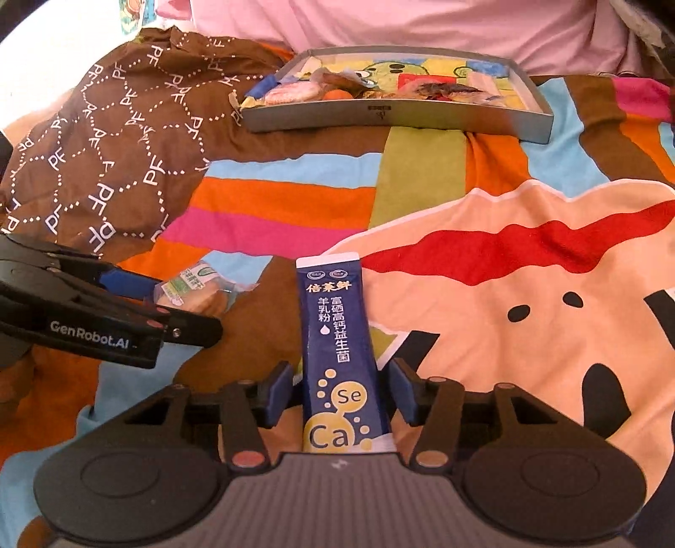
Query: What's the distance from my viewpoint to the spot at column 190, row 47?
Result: approximately 33.0 centimeters
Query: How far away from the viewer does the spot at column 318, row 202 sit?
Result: approximately 26.6 centimeters
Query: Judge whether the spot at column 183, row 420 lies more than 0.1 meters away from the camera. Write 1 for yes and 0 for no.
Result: 0
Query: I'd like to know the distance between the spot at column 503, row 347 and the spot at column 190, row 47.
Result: approximately 55.3 centimeters
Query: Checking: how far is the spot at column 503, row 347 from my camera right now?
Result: approximately 15.0 centimeters
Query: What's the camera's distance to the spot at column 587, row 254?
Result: approximately 16.5 centimeters
